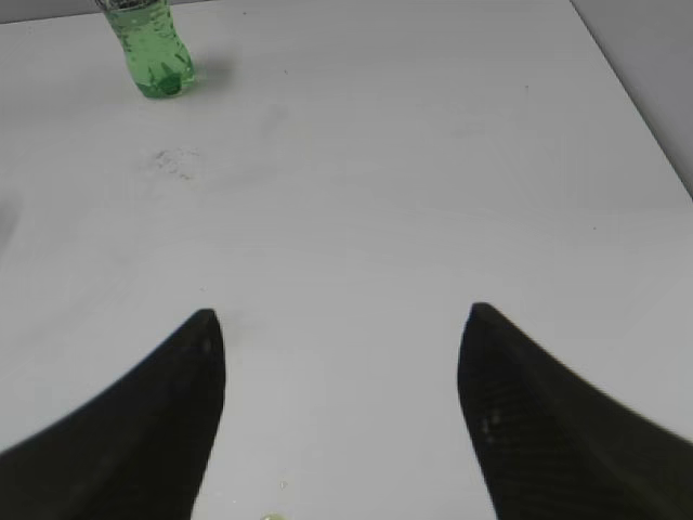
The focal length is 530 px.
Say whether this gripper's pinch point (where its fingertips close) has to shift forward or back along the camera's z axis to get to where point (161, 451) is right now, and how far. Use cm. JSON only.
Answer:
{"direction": "back", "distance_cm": 4.2}

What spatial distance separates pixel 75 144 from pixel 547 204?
0.423m

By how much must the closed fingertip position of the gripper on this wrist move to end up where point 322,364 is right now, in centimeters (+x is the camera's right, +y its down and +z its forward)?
(-1.7, 5.8, 23.5)

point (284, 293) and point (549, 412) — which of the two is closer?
point (549, 412)

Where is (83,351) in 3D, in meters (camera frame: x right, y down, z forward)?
(-0.184, 0.077, 0.372)

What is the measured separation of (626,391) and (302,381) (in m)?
0.204

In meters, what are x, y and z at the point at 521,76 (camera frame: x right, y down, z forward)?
(0.167, -0.159, 0.518)

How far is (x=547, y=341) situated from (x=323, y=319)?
15.2 cm

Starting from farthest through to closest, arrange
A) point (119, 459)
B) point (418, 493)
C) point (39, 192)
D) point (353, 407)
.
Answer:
point (39, 192), point (353, 407), point (418, 493), point (119, 459)

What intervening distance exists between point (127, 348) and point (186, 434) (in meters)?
0.309

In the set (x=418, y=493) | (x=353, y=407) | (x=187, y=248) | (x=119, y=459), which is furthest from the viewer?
(x=187, y=248)

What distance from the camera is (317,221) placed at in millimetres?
428

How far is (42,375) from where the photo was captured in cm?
36.3

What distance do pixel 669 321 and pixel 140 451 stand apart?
0.379m

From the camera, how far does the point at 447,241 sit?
0.409 m

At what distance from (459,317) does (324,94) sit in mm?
266

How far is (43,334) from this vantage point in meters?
0.381

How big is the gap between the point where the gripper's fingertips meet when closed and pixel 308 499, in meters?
0.226

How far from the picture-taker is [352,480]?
0.313 metres

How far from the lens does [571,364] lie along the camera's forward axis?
0.347 metres

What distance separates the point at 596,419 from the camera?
0.253ft

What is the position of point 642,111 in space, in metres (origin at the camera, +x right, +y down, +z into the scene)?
(0.270, -0.119, 0.492)

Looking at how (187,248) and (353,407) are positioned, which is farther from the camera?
(187,248)

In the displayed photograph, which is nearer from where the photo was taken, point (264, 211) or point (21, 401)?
point (21, 401)

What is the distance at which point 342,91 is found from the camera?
521mm

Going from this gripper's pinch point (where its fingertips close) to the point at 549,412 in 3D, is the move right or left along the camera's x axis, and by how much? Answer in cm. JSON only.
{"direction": "right", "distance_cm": 3.1}

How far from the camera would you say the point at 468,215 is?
1.386 ft
